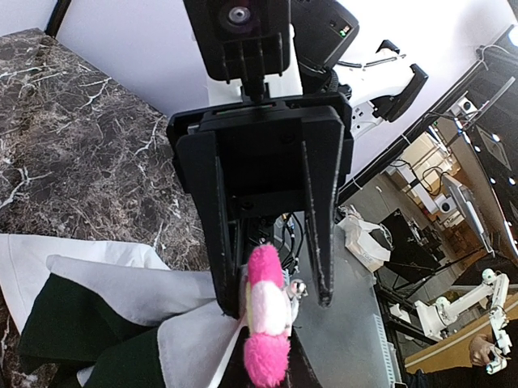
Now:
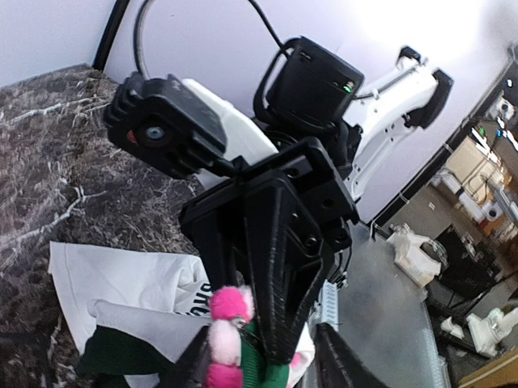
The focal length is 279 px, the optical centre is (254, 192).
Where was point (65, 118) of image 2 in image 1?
[10, 89]
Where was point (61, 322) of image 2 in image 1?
[9, 324]
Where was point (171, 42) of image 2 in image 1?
[129, 10]
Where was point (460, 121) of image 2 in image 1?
[421, 114]
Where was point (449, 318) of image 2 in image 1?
[397, 304]
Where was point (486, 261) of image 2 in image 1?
[430, 246]
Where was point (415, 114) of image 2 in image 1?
[385, 104]
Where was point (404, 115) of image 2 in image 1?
[373, 106]
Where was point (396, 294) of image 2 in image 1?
[347, 279]
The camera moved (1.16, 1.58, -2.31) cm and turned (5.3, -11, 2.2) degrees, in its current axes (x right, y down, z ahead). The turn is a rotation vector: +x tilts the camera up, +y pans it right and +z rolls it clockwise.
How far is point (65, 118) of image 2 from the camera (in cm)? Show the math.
Match in image 1: (10, 89)
Lens distortion: too large to triangulate
Estimated depth: about 46.7 cm
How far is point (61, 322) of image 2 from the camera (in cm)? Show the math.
Match in image 1: (9, 324)
Lens distortion: too large to triangulate
Estimated depth: about 23.9 cm
